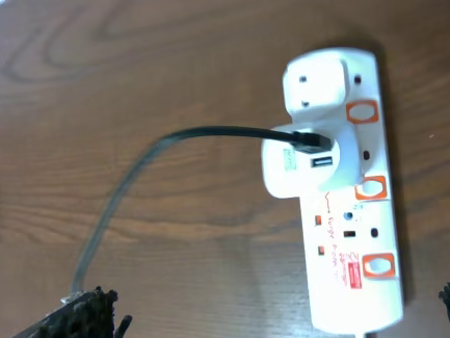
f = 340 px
lateral delta fingertips to the white adapter at [339, 178]
Tell me briefly. Answer: For the white adapter at [339, 178]: 0.044 m to the right.
From the fingertips, how far forward (along the gripper axis) is the white adapter at [339, 178]? Tell me briefly. Answer: Something like 0.126 m.
